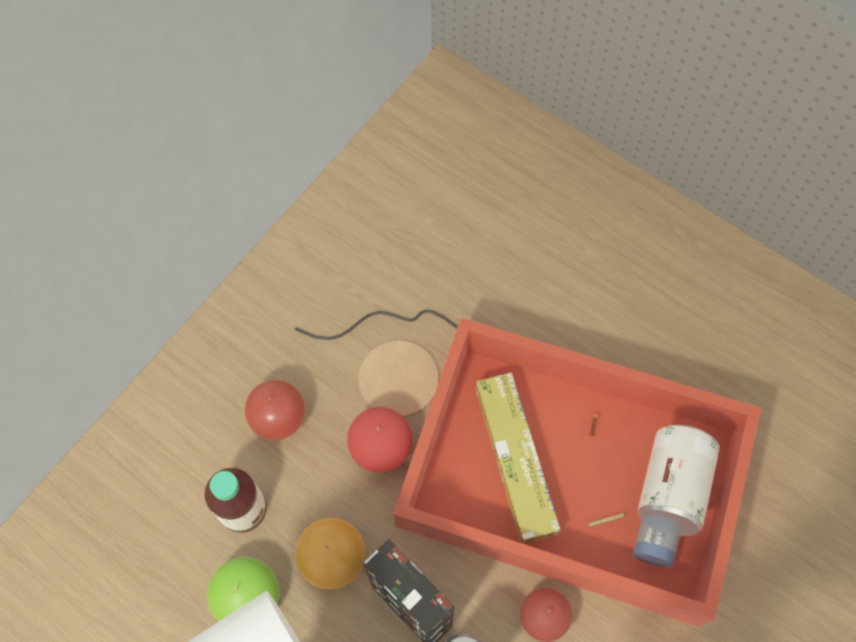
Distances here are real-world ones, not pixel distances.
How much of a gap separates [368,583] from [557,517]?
0.800 feet

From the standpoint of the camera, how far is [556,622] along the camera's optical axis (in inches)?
47.33

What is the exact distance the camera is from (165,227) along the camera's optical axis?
247.9 cm

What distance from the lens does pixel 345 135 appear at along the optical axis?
8.434ft

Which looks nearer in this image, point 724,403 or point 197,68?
point 724,403

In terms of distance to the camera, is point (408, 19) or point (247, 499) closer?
point (247, 499)

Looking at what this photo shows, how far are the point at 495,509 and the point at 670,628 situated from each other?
247 millimetres

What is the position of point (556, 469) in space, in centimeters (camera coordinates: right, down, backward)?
(16.0, 18.5, -132.1)

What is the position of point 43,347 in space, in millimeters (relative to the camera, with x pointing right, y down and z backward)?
(-862, 59, -2367)

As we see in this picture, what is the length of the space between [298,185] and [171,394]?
122.7 cm

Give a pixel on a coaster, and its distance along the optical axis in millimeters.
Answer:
(399, 377), 1368 millimeters

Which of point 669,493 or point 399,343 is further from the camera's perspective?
point 399,343

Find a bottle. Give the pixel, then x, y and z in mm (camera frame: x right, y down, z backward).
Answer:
(235,500), at (-220, 204, -1205)

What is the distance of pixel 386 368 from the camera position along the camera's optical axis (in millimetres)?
1373

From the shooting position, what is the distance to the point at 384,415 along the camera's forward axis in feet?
4.200

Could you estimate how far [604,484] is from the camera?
131.3 cm

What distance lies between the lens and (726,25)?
1160mm

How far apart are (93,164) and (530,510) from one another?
5.557ft

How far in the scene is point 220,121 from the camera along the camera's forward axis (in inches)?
101.92
